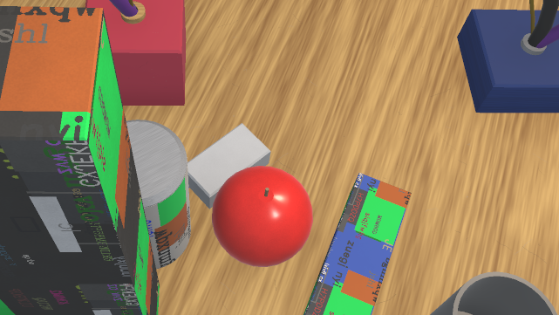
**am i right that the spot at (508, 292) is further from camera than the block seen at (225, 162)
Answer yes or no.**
no

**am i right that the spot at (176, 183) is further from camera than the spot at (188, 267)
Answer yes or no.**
no

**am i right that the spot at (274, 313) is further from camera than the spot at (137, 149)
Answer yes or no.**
yes

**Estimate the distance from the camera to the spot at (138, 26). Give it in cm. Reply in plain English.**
Judging by eye, the spot at (138, 26) is 51.0cm from the camera.

